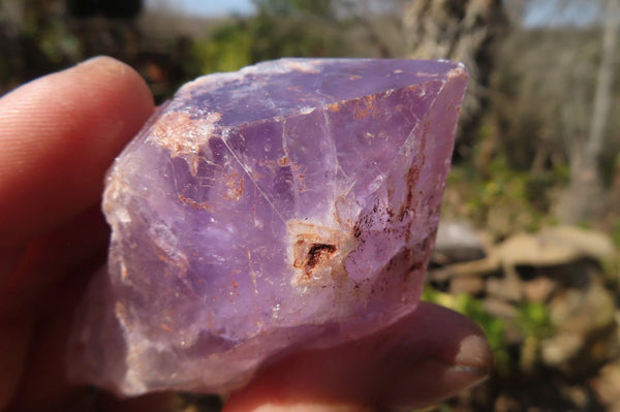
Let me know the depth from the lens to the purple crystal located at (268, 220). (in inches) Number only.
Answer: 2.7
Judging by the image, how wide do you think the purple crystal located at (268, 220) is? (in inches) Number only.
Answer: 1.4
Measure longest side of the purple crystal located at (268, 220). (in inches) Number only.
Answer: 2.4
